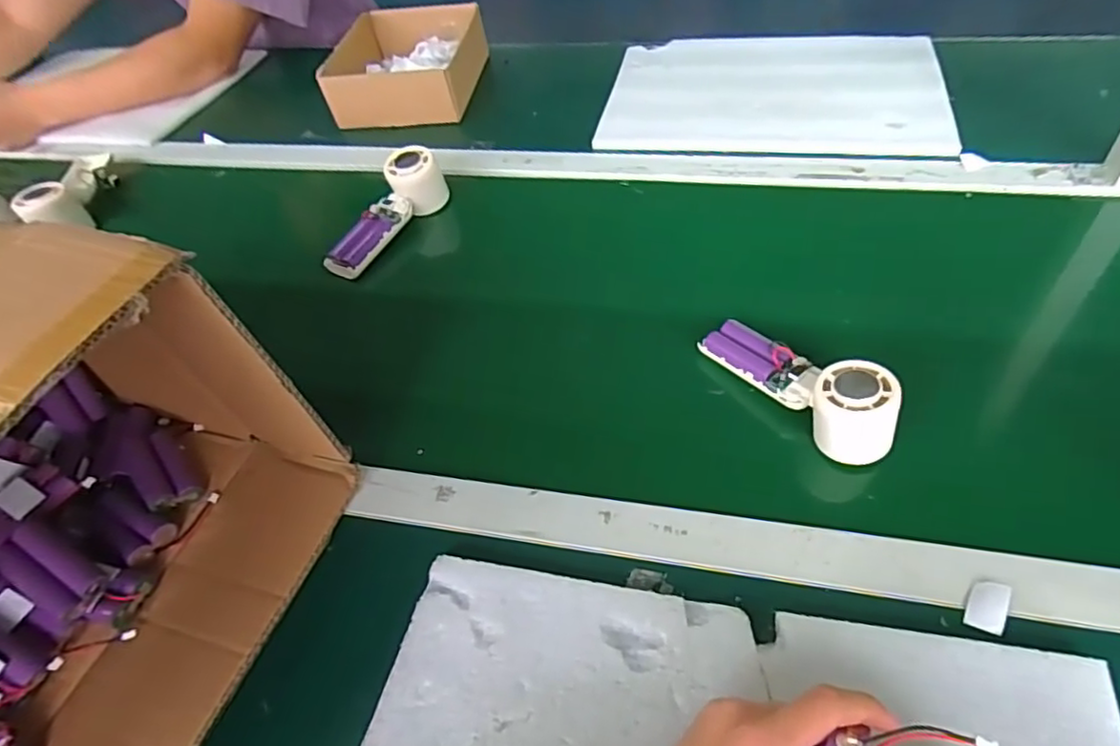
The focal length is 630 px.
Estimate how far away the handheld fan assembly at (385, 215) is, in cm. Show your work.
Endpoints: (429, 149), (346, 280)
Actual span ≈ 16.3 cm
Apparent span = √((429 - 346)² + (280 - 149)²) = 155 px
Depth = focal length × actual span / apparent span = 630 × 16.3 / 155 = 66.3 cm
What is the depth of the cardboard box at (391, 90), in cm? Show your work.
Endpoints: (319, 68), (484, 68)
Actual span ≈ 22.7 cm
Apparent span = 484 - 319 = 165 px
Depth = focal length × actual span / apparent span = 630 × 22.7 / 165 = 86.7 cm
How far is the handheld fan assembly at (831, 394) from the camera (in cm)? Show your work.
Endpoints: (697, 349), (900, 410)
Actual span ≈ 16.2 cm
Apparent span = √((900 - 697)² + (410 - 349)²) = 212 px
Depth = focal length × actual span / apparent span = 630 × 16.2 / 212 = 48.1 cm
